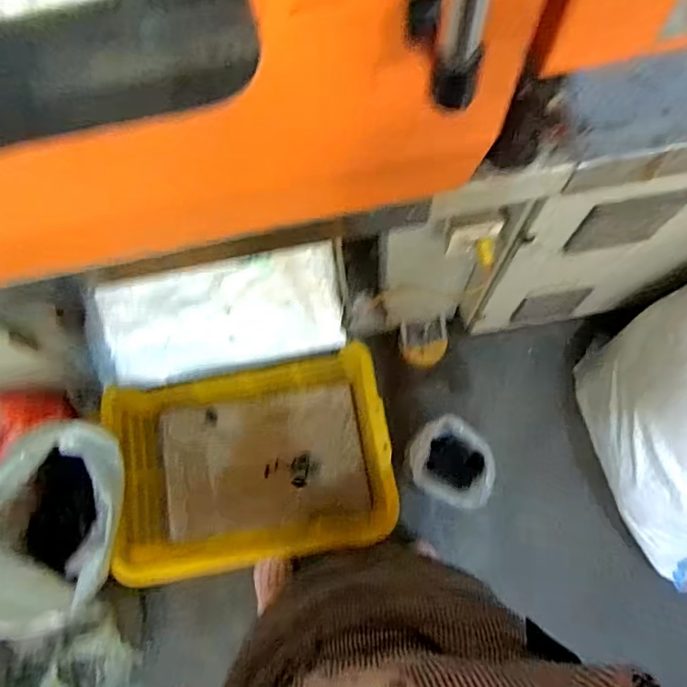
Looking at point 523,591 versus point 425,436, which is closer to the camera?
point 425,436

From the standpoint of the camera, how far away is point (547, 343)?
1299mm

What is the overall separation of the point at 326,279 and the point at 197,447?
558mm

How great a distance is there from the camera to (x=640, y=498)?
1.10 m

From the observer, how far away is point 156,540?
1150 mm

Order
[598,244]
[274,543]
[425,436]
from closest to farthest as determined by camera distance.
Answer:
[598,244] < [425,436] < [274,543]

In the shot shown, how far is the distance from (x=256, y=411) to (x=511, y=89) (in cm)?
109.5

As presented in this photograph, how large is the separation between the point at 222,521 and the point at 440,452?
59.1 centimetres

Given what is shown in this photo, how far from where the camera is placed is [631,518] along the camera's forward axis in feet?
3.81

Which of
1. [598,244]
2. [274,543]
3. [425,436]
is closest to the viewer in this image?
[598,244]

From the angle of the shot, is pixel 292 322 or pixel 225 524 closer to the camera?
pixel 292 322

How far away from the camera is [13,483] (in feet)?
3.40

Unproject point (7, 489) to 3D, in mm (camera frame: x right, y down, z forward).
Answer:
(-668, 292, 1035)

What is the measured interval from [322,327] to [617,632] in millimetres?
983

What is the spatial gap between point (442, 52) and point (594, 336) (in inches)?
45.14

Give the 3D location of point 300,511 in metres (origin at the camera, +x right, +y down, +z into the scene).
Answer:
(-0.104, 0.409, 1.269)

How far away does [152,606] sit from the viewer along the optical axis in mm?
1219

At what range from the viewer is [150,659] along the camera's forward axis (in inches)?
48.08

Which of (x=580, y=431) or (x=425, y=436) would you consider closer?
(x=425, y=436)

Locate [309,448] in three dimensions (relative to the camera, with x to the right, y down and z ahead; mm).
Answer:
(-91, 279, 1381)

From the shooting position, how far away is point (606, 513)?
1.26 m

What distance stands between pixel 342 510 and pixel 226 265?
0.64 meters

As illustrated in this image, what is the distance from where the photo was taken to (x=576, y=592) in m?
1.27
